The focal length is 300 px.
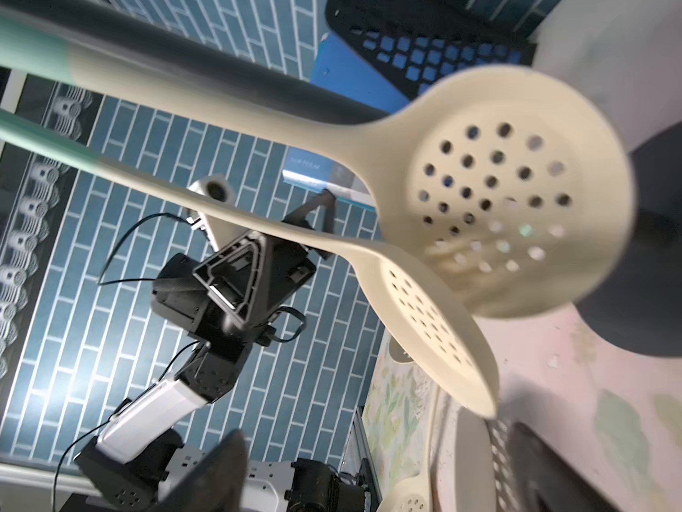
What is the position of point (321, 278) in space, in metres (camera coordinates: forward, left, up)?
(0.851, 0.048, -0.061)

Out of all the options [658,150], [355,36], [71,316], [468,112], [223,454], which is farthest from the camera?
[71,316]

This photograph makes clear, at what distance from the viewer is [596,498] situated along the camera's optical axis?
0.058 meters

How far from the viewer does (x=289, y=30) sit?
2.142 feet

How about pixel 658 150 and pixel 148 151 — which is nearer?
pixel 658 150

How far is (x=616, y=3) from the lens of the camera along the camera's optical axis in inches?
10.72

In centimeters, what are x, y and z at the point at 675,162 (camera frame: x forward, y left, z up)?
(17.5, -21.4, 5.6)

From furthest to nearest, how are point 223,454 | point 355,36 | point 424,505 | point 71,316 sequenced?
point 71,316 > point 355,36 > point 424,505 > point 223,454

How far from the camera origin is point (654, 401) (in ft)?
0.501

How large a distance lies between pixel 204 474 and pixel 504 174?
13.3 cm

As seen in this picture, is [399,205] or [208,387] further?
[208,387]

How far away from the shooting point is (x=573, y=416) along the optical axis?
19.8cm

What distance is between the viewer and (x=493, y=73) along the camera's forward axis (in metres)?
0.103

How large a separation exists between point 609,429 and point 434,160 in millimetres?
195

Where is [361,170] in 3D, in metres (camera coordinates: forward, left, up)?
(0.134, -0.010, 0.035)

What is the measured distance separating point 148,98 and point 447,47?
1.314ft

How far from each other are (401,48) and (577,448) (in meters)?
0.432

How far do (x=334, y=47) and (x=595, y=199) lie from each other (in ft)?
1.695

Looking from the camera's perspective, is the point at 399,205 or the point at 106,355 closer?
the point at 399,205

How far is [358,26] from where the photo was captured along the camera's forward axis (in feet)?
1.288

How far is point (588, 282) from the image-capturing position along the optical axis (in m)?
0.107

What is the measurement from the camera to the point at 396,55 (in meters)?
0.393

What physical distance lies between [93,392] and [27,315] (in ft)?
0.736
